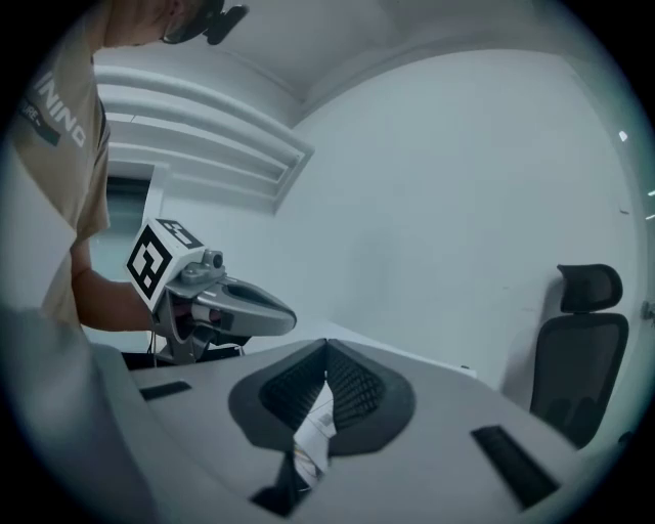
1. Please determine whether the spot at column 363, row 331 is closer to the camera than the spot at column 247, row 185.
Yep.
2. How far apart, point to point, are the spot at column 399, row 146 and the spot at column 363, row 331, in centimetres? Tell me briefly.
Somewhere around 98.7 cm.
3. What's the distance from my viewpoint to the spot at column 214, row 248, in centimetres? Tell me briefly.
About 98.2 cm from the camera.
